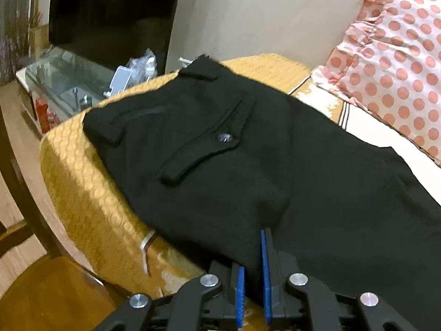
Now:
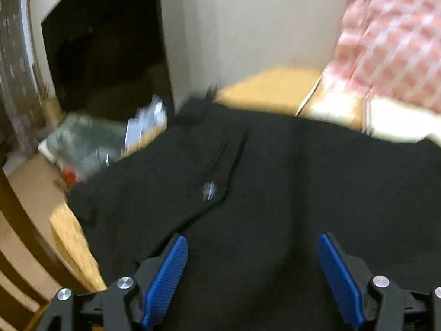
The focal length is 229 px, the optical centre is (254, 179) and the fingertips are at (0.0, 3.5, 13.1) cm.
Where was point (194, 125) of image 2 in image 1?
[207, 81]
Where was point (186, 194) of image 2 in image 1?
[203, 136]
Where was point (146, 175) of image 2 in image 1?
[167, 112]
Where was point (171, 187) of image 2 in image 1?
[188, 125]
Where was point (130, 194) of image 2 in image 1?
[154, 125]
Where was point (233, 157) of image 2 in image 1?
[245, 115]
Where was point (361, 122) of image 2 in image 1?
[338, 119]
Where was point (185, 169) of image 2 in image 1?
[201, 115]
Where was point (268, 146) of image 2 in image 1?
[270, 115]
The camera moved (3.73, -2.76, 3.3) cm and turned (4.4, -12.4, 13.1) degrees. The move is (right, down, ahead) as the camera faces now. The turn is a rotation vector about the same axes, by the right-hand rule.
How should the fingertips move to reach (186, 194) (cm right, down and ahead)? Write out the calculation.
Match in image 1: (203, 136)
Lens distortion: small
Without the rotation = (203, 136) rotated by (-4.4, 12.4, -13.1) degrees = (247, 161)
Parallax in x = 247 − 186 = 61 px
Pixels from centre = 247 − 254 = -7 px
Depth = (focal length × move right − pixels from centre × move ahead) / parallax = (229 × 3.73 − (-7) × 3.3) / 61 = (854.17 − (-23.1)) / 61 = 877.27 / 61 = 14.4 cm
Right of the camera = (x − centre x) × depth / focal length = (186 − 254) × 14.4 / 229 = -4.3 cm
Down from the camera = (y − centre y) × depth / focal length = (194 − 179) × 14.4 / 229 = 0.9 cm
From the fingertips = (right, down, depth) − fingertips = (-4.3, 0.9, 14.4) − (0.0, 3.5, 13.1) = (-4.3, -2.6, 1.3) cm
Between the fingers? no
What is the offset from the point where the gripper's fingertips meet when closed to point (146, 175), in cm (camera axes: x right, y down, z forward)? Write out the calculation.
Match in image 1: (167, 112)
Lens distortion: large, but it has little effect on this depth
Without the rotation = (167, 112) rotated by (-4.4, 12.4, -13.1) degrees = (211, 148)
Parallax in x = 211 − 146 = 65 px
Pixels from centre = 211 − 254 = -43 px
Depth = (focal length × move right − pixels from centre × move ahead) / parallax = (229 × 3.73 − (-43) × 3.3) / 65 = (854.17 − (-141.9)) / 65 = 996.07 / 65 = 15.3 cm
Right of the camera ≈ -7.8 cm
Down from the camera ≈ -0.3 cm
From the fingertips = (right, down, depth) − fingertips = (-7.8, -0.3, 15.3) − (0.0, 3.5, 13.1) = (-7.8, -3.8, 2.2) cm
Between the fingers? no
